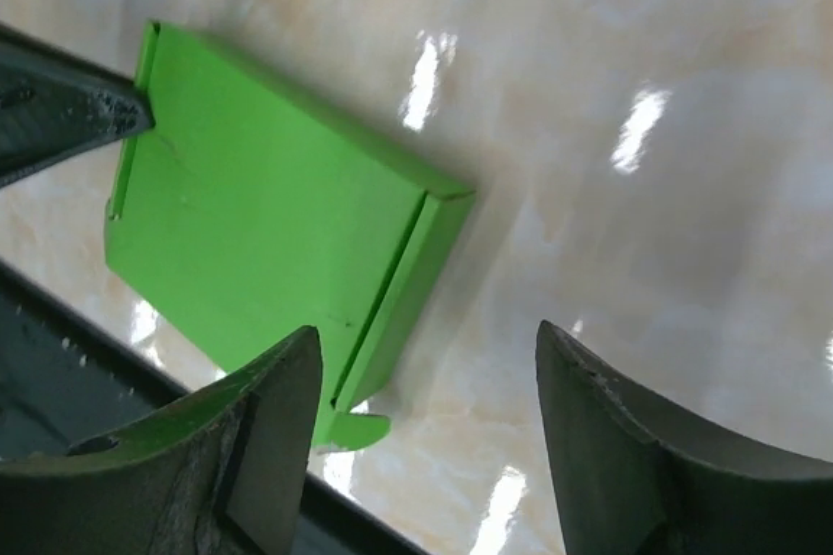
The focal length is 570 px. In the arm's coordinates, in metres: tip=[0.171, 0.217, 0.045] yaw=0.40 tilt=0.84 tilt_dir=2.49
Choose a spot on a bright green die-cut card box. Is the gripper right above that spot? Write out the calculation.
Bright green die-cut card box: at (265, 217)
Where the gripper would land: (486, 305)
Error right in the image ≈ -0.068 m
Error up in the image ≈ 0.027 m
Image right, in the arm's axes = (cos(yaw), sin(yaw)) = (cos(0.40), sin(0.40)) = (0.921, 0.389)
Image up, in the arm's axes = (-sin(yaw), cos(yaw)) = (-0.389, 0.921)
Move = error right × image right + error up × image up = -0.068 × (0.921, 0.389) + 0.027 × (-0.389, 0.921) = (-0.073, -0.002) m
New position = tip + move = (0.171, 0.217) + (-0.073, -0.002) = (0.098, 0.215) m
Length of the move = √((-0.073)² + (-0.002)²) = 0.073 m
Lined up (within 0.02 m)? 0.073 ≥ 0.02, so no
